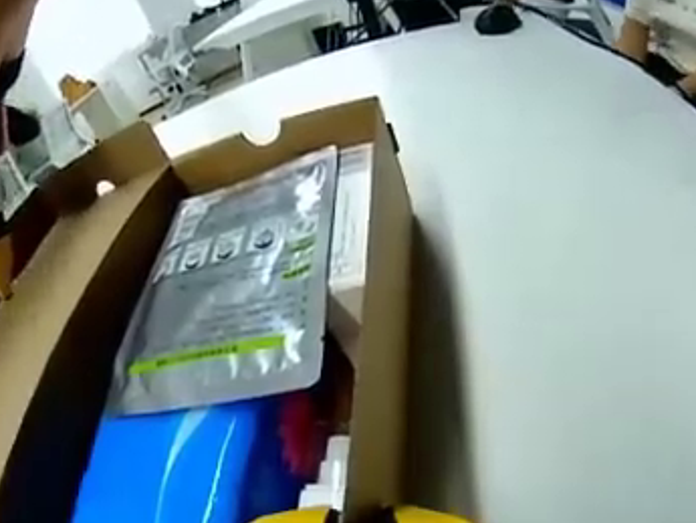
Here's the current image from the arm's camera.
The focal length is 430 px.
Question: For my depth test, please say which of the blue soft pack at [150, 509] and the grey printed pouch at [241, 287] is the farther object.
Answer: the grey printed pouch

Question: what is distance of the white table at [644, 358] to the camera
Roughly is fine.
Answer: 171 millimeters

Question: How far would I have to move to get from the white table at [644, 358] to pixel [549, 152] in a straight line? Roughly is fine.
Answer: 199 millimeters

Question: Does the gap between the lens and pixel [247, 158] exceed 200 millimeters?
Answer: yes

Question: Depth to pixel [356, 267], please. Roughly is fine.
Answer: 181 millimeters

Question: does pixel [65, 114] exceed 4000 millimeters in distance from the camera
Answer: no

